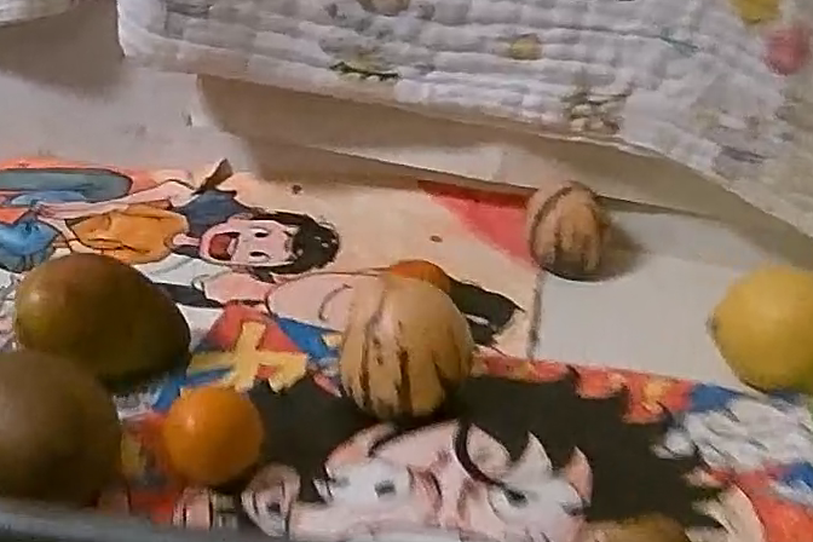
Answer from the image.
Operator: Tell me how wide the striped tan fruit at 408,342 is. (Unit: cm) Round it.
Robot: Looks like 5 cm.
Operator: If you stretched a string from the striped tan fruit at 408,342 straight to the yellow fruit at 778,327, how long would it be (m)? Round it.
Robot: Around 0.16 m.
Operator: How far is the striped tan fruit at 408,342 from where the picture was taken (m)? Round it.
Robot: Somewhere near 0.33 m.
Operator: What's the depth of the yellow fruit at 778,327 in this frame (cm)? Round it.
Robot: It's about 37 cm away.
